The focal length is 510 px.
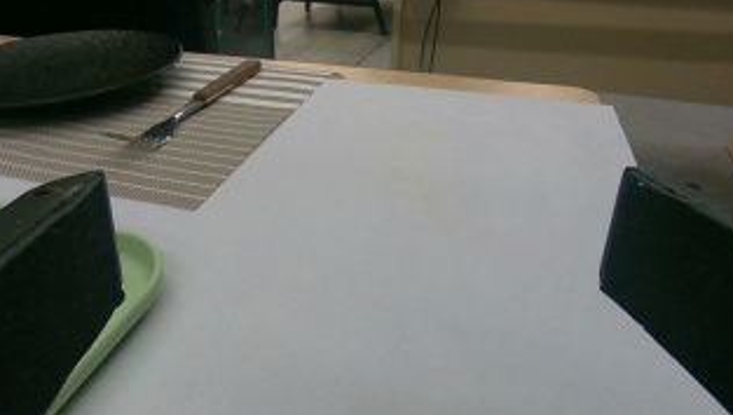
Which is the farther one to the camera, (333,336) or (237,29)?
(237,29)

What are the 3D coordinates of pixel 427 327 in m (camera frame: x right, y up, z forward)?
(0.024, -0.047, 0.206)

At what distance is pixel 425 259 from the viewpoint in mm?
243

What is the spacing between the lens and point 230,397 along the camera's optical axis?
0.17 meters

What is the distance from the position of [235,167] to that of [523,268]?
178 mm

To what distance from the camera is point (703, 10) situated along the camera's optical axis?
1368mm

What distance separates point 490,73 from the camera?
1.56 metres

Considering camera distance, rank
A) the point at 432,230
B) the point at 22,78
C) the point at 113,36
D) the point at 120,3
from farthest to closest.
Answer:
the point at 120,3 > the point at 113,36 > the point at 22,78 > the point at 432,230

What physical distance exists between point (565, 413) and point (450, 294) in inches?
2.55

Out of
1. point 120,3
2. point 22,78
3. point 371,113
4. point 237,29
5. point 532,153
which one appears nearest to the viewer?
point 532,153

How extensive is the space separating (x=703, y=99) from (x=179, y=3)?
5.001 ft

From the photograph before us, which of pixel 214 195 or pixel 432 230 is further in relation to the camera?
pixel 214 195

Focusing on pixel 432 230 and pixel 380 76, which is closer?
pixel 432 230

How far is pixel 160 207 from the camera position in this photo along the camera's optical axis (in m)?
0.27

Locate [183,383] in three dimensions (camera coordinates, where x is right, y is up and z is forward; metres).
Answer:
(-0.066, -0.063, 0.178)

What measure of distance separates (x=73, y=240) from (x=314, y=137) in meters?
0.29

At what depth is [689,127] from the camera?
2156mm

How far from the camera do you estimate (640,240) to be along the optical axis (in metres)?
0.10

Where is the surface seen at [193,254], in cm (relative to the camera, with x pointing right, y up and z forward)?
(-8.4, -2.3, 24.0)

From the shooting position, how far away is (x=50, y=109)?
384 mm

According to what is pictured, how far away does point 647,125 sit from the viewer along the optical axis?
216.6 centimetres

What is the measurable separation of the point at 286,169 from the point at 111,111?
176 millimetres

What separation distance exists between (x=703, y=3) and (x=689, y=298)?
160.0 cm
